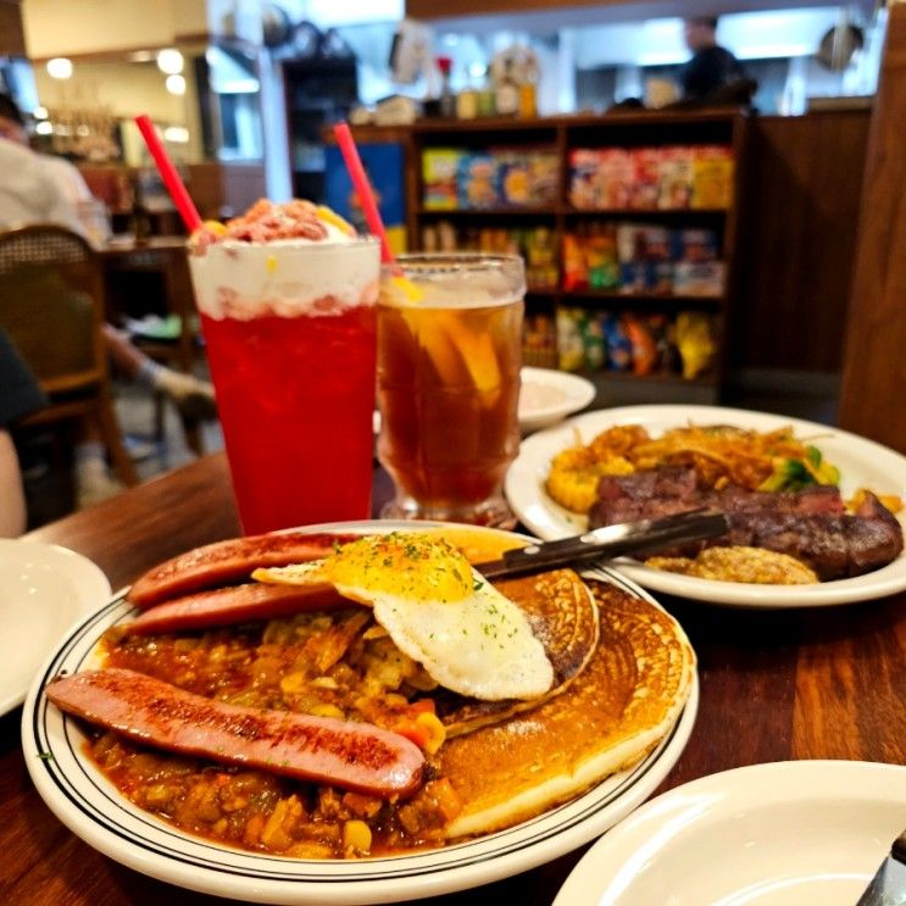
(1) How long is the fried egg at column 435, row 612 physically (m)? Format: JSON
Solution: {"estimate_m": 0.119}
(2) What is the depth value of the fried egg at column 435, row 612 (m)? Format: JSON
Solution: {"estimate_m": 0.462}
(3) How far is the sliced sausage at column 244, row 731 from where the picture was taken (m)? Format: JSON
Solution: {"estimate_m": 0.438}
